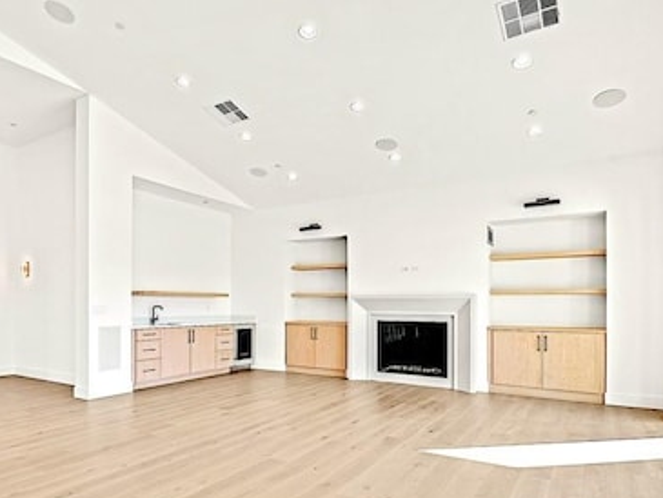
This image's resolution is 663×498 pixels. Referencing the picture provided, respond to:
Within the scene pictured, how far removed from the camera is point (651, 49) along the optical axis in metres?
4.74

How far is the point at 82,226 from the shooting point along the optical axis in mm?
5788

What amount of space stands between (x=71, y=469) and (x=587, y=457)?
3829mm

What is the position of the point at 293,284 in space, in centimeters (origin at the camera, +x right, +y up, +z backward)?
(-72, -65, -861)

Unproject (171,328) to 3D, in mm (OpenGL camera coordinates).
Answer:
(-2352, -1162, -6835)

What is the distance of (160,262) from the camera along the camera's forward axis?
7751 mm

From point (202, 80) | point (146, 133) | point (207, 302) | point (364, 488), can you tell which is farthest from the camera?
point (207, 302)

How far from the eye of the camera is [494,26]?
454cm

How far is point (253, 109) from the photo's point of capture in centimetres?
596

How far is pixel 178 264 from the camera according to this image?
8.05 meters

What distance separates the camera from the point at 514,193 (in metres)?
6.87

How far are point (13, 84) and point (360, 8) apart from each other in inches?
166

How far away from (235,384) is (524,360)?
152 inches

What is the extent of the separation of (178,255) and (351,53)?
458 cm

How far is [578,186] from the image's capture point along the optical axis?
6517 mm

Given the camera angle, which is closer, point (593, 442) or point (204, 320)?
point (593, 442)

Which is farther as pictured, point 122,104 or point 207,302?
point 207,302

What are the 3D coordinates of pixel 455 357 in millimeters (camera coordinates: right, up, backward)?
(1651, -1515, -6868)

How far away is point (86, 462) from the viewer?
320cm

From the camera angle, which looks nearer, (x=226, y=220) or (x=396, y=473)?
(x=396, y=473)

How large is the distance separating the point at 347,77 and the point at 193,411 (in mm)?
3855

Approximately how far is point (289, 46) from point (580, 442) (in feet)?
14.5

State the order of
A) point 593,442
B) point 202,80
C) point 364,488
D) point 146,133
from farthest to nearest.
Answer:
point 146,133
point 202,80
point 593,442
point 364,488
